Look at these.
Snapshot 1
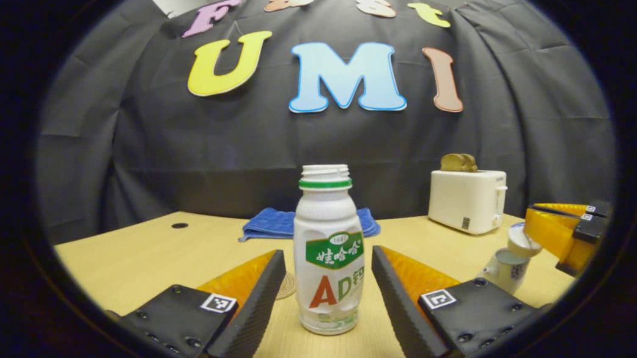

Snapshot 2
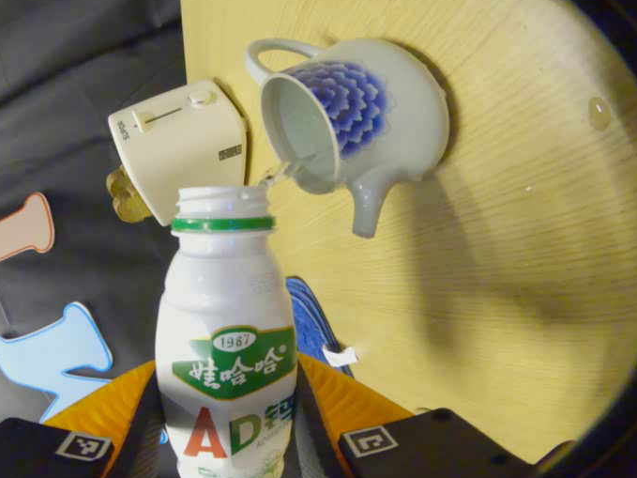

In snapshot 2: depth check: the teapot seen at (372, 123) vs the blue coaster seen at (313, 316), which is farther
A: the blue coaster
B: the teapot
A: the blue coaster

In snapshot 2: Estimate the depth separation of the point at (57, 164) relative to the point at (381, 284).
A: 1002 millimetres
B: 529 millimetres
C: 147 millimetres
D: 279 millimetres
C: 147 millimetres

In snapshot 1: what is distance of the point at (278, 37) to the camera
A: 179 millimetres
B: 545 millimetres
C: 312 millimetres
B: 545 millimetres

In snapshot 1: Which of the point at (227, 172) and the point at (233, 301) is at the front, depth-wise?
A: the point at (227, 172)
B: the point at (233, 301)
B: the point at (233, 301)

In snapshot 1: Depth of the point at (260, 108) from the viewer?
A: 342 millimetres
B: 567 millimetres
B: 567 millimetres

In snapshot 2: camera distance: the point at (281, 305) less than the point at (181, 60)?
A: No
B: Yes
B: Yes

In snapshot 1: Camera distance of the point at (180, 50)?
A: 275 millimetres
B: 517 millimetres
B: 517 millimetres

